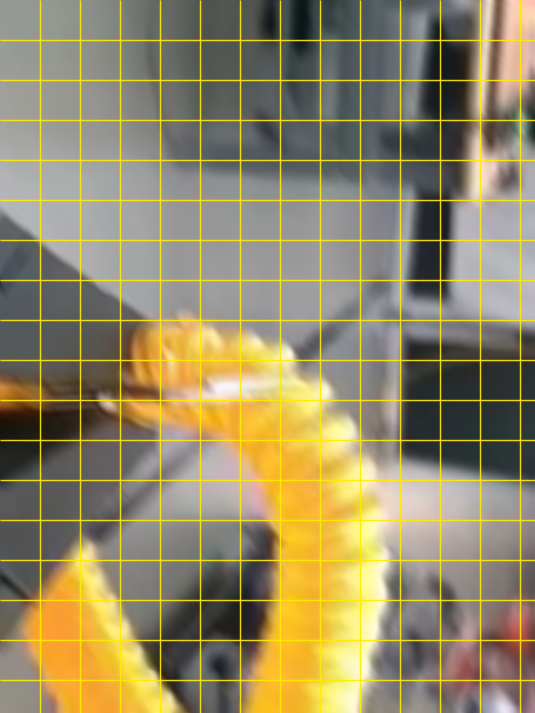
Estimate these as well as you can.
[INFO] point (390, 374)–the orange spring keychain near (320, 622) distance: 4.33 m.
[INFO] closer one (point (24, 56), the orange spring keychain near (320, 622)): The orange spring keychain near (320, 622).
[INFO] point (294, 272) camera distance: 3.76 m.
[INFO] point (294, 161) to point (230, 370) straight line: 2.65 m.
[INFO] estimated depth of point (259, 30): 3.00 m.
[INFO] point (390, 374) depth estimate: 4.40 m.
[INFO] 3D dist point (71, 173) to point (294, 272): 1.52 m.
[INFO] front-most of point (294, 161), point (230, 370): Point (230, 370).
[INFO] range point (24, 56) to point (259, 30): 1.08 m.
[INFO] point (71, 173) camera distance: 2.34 m.
